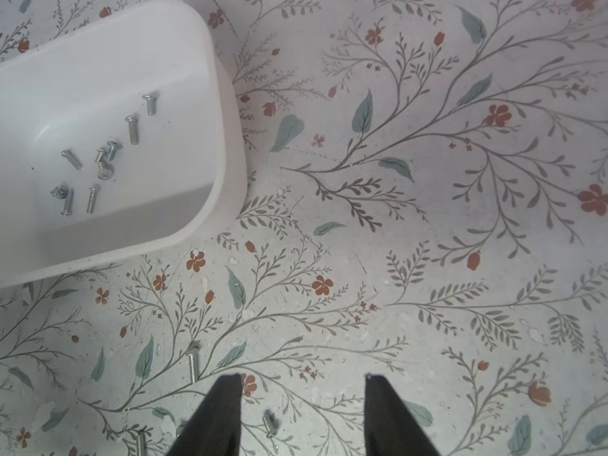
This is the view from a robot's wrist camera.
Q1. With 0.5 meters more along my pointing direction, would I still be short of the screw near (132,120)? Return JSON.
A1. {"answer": false}

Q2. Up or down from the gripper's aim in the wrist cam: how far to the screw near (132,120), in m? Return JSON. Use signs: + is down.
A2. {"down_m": -0.031}

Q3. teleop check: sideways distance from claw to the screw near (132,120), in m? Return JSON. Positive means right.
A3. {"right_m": -0.152}

